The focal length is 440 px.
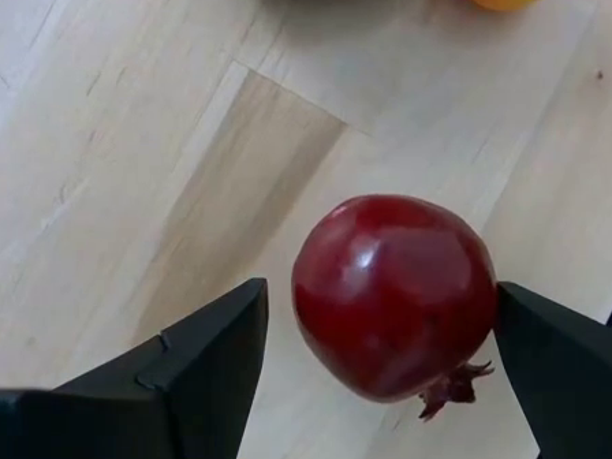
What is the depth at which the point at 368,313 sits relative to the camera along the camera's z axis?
0.089 m

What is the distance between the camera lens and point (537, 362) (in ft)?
0.259

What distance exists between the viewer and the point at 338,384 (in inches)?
5.36

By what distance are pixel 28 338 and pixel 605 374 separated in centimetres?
14.0

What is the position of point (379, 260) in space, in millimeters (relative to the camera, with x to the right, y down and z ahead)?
(15, 6, 89)

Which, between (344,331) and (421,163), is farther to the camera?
(421,163)

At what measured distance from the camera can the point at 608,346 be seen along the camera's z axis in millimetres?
66

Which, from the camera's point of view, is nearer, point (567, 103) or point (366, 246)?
point (366, 246)

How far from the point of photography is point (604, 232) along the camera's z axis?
0.139m

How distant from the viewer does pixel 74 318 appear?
13.0 centimetres

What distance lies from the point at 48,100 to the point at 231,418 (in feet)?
0.330

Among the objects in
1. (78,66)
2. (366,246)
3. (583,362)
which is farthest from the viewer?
(78,66)

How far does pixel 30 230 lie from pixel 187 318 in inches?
2.87

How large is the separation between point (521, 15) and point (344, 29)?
57 millimetres

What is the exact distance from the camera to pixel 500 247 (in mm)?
137

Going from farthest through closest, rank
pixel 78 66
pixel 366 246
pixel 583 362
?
pixel 78 66
pixel 366 246
pixel 583 362

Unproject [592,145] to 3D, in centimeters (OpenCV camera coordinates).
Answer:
(9.4, -2.8, 13.7)

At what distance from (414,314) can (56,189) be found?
10.3 cm

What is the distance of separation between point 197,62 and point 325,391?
0.343ft

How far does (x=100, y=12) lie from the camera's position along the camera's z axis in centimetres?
12.5

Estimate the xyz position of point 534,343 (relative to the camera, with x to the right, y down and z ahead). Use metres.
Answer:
(0.043, 0.021, 0.080)

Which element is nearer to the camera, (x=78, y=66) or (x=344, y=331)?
(x=344, y=331)

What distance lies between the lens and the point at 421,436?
13.9 cm
